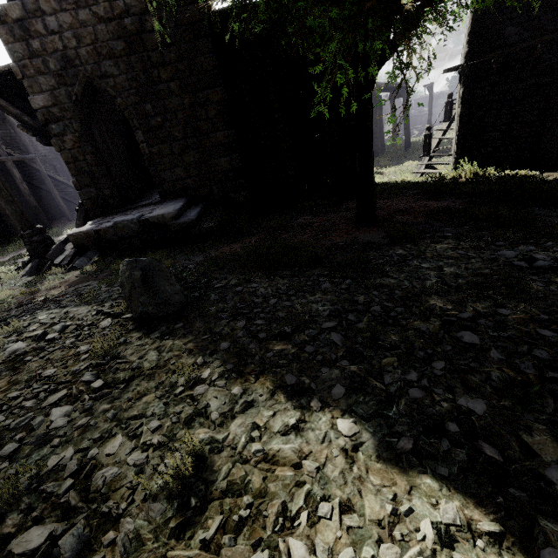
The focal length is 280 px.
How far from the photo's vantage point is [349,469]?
1938 mm

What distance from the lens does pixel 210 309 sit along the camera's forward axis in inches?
162

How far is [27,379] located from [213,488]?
3.02 m

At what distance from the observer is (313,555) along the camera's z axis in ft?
5.09

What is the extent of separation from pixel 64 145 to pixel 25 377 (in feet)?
30.6

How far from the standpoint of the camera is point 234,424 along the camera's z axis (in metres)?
2.40

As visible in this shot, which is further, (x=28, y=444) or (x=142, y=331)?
(x=142, y=331)

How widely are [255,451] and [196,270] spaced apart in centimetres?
464

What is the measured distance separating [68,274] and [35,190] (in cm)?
2149

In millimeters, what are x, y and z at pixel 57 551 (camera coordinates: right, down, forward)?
(-1369, 1687, 1728)

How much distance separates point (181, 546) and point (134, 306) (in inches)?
126

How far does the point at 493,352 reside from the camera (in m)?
2.70

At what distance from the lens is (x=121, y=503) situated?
194 cm

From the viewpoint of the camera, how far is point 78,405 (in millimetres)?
2873

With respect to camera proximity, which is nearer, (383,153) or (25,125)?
(25,125)

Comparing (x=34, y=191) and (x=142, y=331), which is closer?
(x=142, y=331)

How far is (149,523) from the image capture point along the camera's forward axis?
180cm

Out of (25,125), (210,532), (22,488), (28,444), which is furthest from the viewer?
(25,125)

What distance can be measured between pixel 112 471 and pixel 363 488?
186cm

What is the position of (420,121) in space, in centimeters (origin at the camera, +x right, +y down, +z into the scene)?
(2969, -3298, 5847)

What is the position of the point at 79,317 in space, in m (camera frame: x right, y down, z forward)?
(-3.36, 0.65, 4.71)

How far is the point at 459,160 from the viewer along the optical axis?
11.2m

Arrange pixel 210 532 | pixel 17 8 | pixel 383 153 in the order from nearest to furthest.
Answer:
1. pixel 210 532
2. pixel 17 8
3. pixel 383 153
